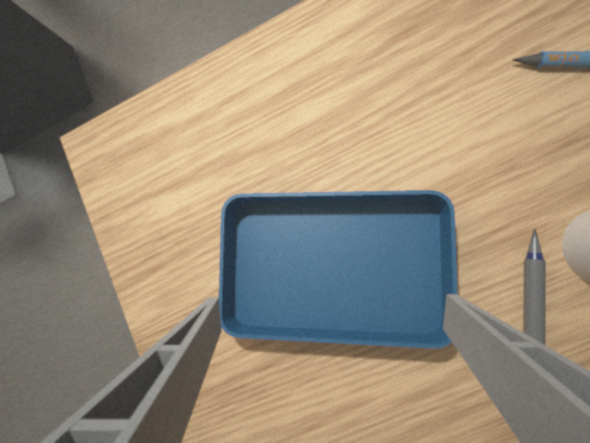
(1) Please report the distance between the lens and the marker at (535, 291). (Unit: cm)
Solution: Approx. 27.8 centimeters.
(2) Guess how far the spot at (304, 338) is from the lens. (Unit: cm)
Solution: Approx. 28.6 centimeters.
(3) the spot at (332, 161) further than 26 centimeters from cam
(Y/N)
Solution: Y.
(4) Need depth of the spot at (18, 235) from the camera. (Unit: cm)
Solution: Approx. 124.2 centimeters.
